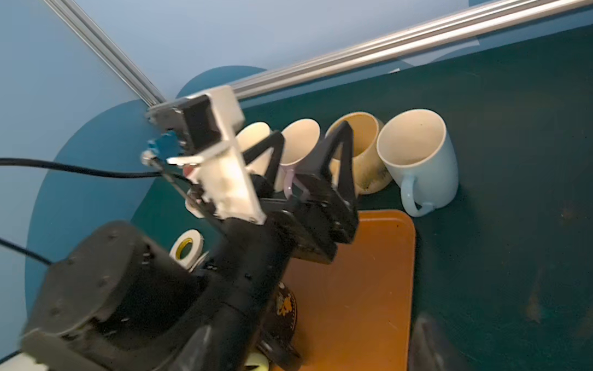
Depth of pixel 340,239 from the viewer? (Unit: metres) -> 0.291 m
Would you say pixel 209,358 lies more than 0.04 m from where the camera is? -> Yes
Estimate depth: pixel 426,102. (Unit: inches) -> 23.3 in
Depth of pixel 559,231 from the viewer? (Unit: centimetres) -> 39.5 cm
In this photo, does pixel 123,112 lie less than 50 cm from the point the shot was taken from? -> No
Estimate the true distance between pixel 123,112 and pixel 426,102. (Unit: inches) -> 27.5 in
